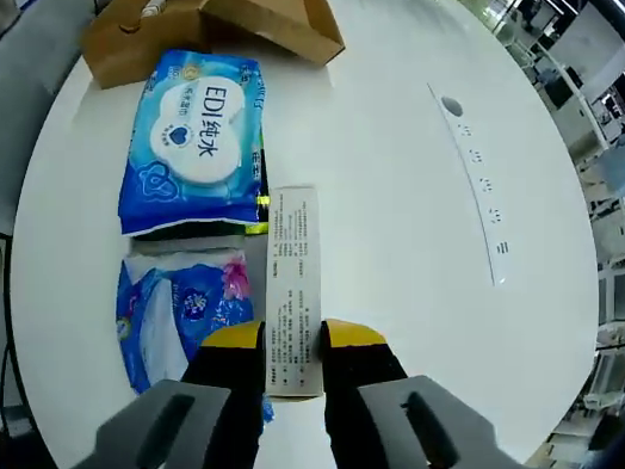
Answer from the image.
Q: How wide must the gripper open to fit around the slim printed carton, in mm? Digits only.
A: 26
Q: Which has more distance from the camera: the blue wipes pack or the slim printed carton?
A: blue wipes pack
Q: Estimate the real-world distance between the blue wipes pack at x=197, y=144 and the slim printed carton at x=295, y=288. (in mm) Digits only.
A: 125
